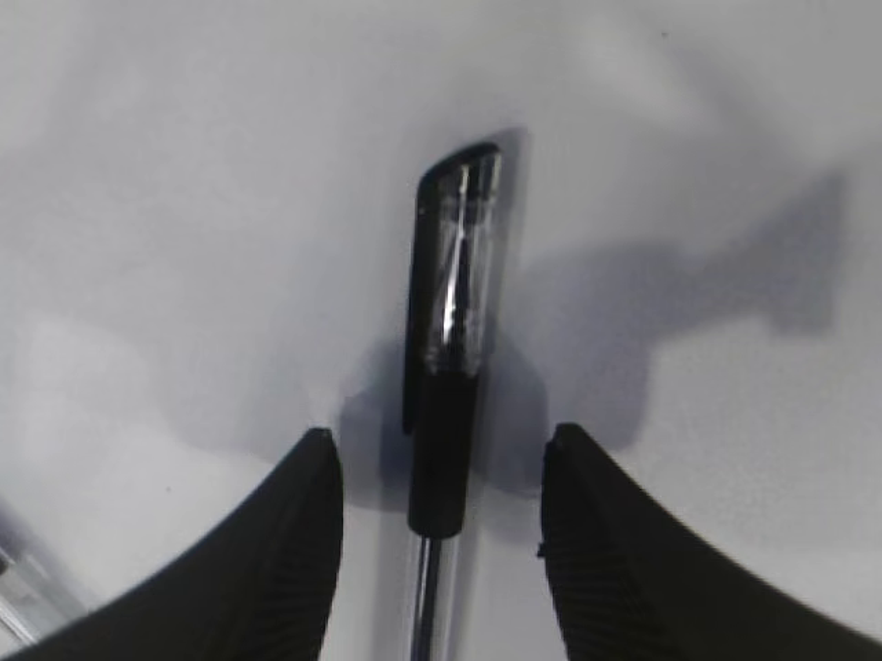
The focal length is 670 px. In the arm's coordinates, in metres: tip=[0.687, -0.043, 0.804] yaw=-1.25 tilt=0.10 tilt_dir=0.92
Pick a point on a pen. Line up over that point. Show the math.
Pen: at (448, 400)
Going straight down, the gripper lands at: (436, 446)
Offset right in the image ≈ 0.002 m
Offset up in the image ≈ 0.012 m
Image right, in the arm's axes = (cos(yaw), sin(yaw)) = (cos(-1.25), sin(-1.25)) = (0.315, -0.949)
Image up, in the arm's axes = (-sin(yaw), cos(yaw)) = (0.949, 0.315)
Move = offset right × image right + offset up × image up = 0.002 × (0.315, -0.949) + 0.012 × (0.949, 0.315) = (0.012, 0.002) m
Goal = tip + move = (0.687, -0.043) + (0.012, 0.002) = (0.699, -0.041) m
Distance to move = √(0.012² + 0.002²) = 0.012 m
Lined up to begin with (within 0.02 m)? 0.012 < 0.02, so yes
